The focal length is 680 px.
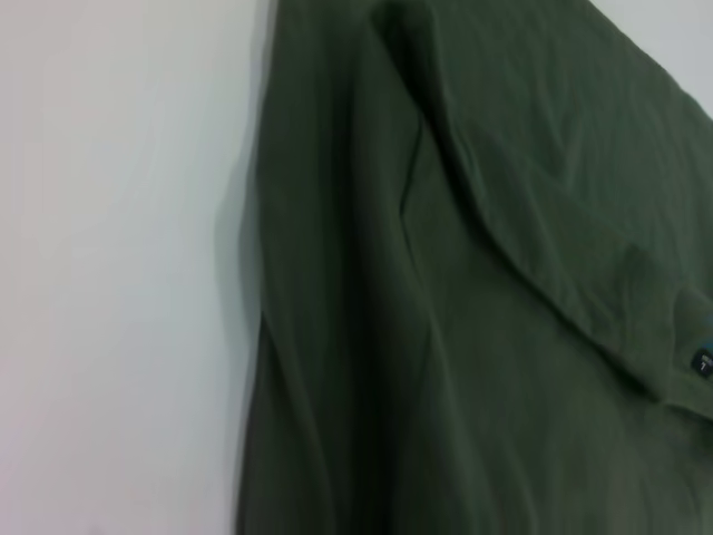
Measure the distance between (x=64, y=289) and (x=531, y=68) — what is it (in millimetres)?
260

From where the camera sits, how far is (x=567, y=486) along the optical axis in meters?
0.251

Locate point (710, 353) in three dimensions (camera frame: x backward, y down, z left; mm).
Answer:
(-358, 43, -188)

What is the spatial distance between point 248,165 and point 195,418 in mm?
80

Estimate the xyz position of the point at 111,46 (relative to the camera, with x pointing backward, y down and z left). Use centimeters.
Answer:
(-19.2, -6.3, 6.6)

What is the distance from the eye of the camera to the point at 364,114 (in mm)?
235

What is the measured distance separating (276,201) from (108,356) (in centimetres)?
7.0

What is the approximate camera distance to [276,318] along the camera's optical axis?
192 millimetres

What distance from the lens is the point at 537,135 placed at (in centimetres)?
32.3

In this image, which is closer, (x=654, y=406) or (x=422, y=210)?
(x=422, y=210)

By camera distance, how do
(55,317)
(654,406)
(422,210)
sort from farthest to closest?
1. (654,406)
2. (422,210)
3. (55,317)

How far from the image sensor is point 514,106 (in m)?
0.318

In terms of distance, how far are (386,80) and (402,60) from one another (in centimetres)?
1.7

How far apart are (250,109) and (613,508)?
202mm

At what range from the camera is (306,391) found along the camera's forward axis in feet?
0.628

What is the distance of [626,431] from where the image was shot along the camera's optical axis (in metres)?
0.289

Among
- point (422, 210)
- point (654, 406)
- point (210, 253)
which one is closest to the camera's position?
point (210, 253)

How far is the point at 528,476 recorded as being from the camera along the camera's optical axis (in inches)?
9.36

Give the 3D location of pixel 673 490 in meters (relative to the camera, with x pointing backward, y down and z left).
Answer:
(-0.297, 0.095, -0.141)

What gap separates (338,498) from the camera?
187mm

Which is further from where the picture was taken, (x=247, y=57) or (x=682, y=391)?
(x=682, y=391)

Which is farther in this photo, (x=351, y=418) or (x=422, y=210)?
(x=422, y=210)

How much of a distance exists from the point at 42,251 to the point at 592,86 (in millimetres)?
316
